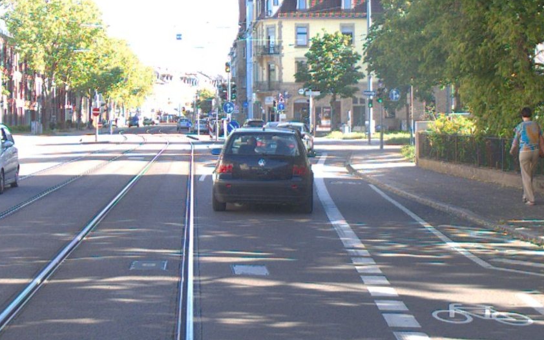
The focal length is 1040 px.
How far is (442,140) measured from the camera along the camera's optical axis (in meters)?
30.6

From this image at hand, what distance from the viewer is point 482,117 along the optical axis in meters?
25.8

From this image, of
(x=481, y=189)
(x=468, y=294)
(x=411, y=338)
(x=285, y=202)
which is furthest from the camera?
(x=481, y=189)

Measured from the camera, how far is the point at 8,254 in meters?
12.1

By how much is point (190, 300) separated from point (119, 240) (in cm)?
432

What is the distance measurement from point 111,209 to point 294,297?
380 inches

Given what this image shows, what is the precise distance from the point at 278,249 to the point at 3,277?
11.6 ft

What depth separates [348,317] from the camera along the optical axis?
8.39m

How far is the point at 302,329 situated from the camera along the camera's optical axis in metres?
7.81

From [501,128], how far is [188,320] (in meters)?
17.3

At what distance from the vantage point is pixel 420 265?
11.4m

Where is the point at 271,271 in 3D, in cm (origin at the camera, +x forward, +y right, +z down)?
(1086, -1, 100)

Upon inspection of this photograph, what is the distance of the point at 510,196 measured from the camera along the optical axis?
20610 millimetres

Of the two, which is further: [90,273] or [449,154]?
[449,154]

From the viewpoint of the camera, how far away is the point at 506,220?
1617cm

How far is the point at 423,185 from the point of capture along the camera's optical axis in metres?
24.3

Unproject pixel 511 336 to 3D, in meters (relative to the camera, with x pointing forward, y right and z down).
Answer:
(7.81, 1.76, 1.17)

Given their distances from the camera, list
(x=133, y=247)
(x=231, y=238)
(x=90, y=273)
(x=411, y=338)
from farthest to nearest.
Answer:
(x=231, y=238) > (x=133, y=247) > (x=90, y=273) > (x=411, y=338)

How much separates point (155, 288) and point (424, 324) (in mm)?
2678

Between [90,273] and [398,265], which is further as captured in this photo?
[398,265]

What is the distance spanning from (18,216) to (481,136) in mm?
13274

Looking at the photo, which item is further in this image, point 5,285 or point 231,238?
point 231,238

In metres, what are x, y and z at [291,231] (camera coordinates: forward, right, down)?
(14.50, 0.27, 0.81)
